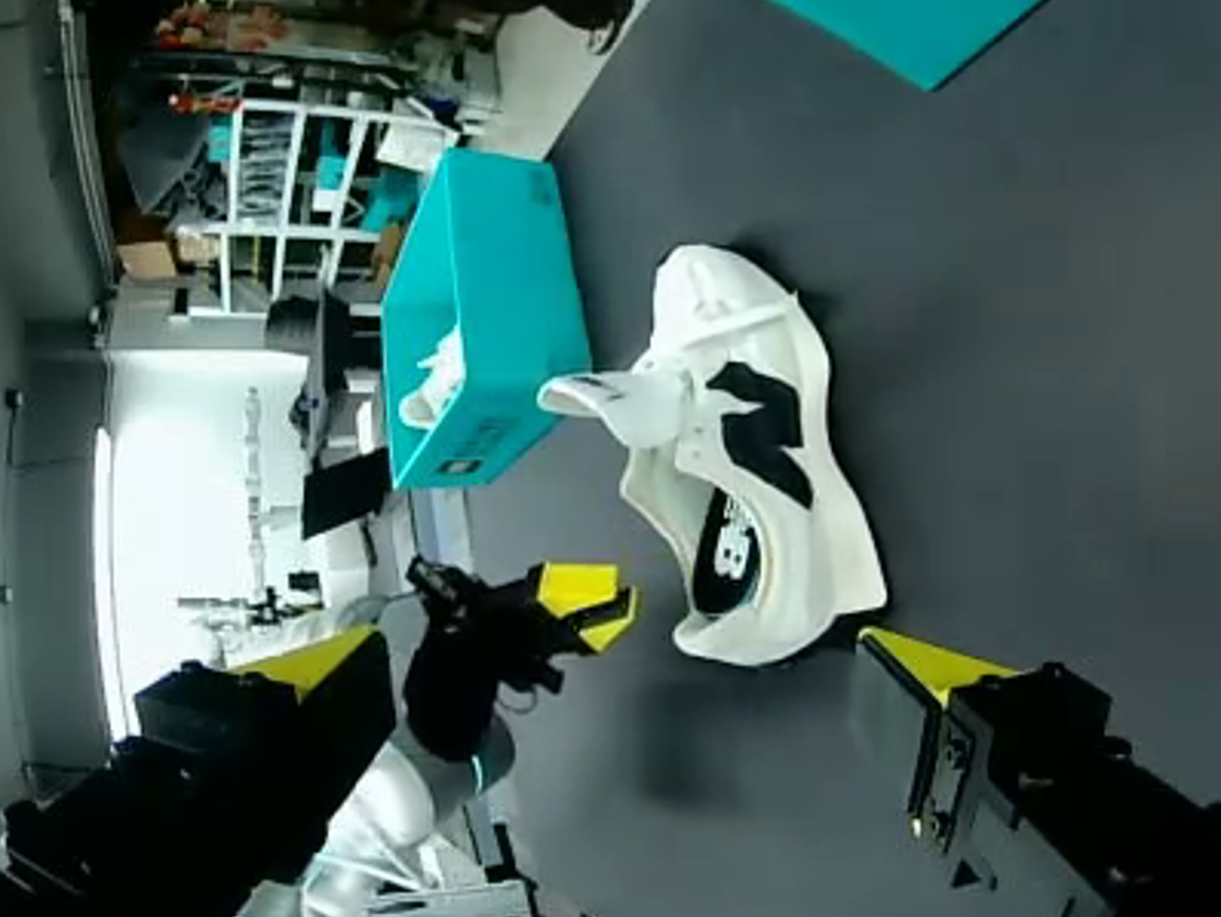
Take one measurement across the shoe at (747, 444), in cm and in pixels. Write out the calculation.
Physical size ≈ 13.8 cm
Edge pixels: (635, 507), (828, 399)
Size in the image = √((828 - 635)² + (507 - 399)²) = 221 px
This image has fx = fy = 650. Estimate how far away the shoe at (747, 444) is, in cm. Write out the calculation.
Depth = focal length × physical size / size in the image = 650 × 13.8 / 221 = 40.6 cm
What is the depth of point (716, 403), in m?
0.378
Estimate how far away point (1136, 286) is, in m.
0.228
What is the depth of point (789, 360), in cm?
39.4
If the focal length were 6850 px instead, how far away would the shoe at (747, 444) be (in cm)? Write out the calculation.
Depth = focal length × physical size / size in the image = 6850 × 13.8 / 221 = 427.7 cm
